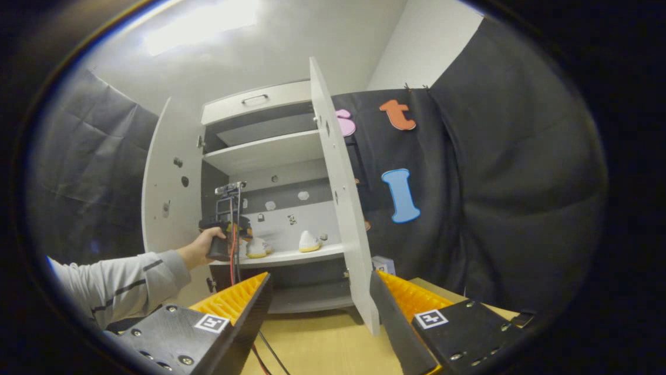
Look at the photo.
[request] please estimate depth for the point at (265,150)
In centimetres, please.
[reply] 72.9
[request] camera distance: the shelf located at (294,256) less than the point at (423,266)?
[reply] Yes
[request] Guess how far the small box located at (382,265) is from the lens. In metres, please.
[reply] 0.508
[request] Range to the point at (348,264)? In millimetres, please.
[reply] 466
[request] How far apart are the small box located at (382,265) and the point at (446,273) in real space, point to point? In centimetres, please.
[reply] 72.5
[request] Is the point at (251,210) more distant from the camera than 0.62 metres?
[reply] Yes
